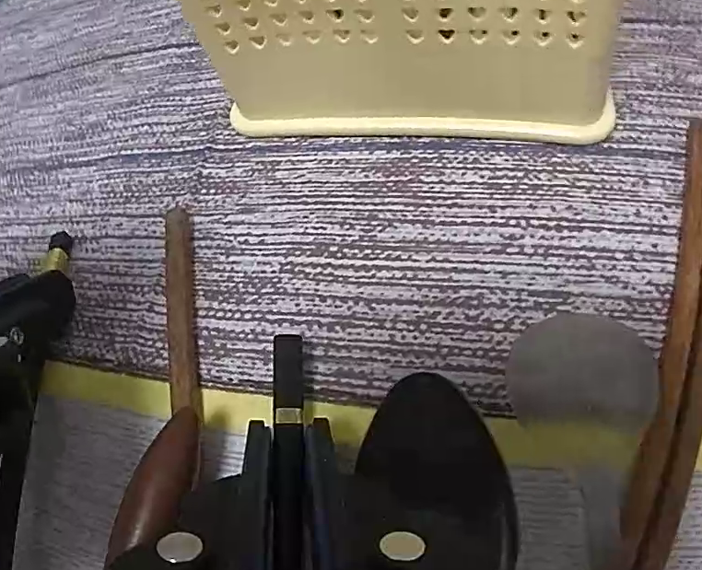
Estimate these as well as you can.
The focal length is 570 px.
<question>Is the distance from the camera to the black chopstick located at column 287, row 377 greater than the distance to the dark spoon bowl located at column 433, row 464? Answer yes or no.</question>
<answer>Yes</answer>
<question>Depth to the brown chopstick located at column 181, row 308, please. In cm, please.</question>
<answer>15.4 centimeters</answer>
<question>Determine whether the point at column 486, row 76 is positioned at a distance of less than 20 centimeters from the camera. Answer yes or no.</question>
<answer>Yes</answer>
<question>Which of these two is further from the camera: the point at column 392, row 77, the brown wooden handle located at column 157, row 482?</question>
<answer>The point at column 392, row 77</answer>
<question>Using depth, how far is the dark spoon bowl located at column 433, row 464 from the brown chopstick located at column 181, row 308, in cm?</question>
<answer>8.5 centimeters</answer>
